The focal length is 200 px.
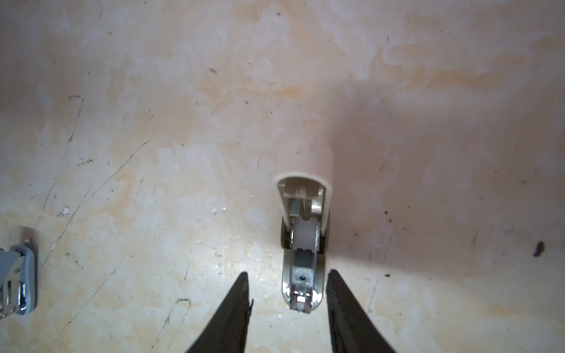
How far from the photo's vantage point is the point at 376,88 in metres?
0.125

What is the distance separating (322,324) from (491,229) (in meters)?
0.122

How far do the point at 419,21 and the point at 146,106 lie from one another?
0.195m

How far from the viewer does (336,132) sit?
13.0 cm

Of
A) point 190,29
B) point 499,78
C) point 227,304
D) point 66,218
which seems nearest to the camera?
point 227,304

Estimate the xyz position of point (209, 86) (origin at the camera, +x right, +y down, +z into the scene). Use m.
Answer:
(-0.056, -0.058, 0.143)

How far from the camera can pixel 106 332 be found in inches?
6.55

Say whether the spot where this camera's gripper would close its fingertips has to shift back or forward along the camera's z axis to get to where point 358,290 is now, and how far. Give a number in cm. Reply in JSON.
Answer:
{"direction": "forward", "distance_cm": 3.7}

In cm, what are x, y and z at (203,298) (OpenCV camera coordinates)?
(-6.3, 9.0, 15.0)

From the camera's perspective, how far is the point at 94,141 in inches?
6.37

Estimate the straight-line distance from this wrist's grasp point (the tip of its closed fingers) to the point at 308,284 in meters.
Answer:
0.030

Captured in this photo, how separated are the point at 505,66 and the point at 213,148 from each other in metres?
0.186

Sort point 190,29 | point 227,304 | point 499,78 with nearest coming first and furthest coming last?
point 227,304
point 499,78
point 190,29

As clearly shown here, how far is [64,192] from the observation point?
0.169 m

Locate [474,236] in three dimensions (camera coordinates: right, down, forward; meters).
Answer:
(0.113, 0.036, 0.119)

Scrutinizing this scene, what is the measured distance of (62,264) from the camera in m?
0.172

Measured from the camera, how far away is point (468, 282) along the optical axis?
12.0 cm

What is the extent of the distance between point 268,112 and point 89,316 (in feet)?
0.728

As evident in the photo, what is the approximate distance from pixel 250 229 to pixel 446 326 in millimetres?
137

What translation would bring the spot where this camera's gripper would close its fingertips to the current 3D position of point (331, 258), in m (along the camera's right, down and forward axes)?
(0.031, 0.004, 0.039)

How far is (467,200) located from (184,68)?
20.6 centimetres

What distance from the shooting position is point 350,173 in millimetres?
129

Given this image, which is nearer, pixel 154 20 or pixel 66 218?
pixel 154 20

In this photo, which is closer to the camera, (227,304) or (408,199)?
(227,304)

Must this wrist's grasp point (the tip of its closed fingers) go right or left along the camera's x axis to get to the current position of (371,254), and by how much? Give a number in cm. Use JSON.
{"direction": "right", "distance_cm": 5.7}

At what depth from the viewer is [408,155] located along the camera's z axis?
12.3 centimetres

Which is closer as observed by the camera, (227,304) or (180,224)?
(227,304)
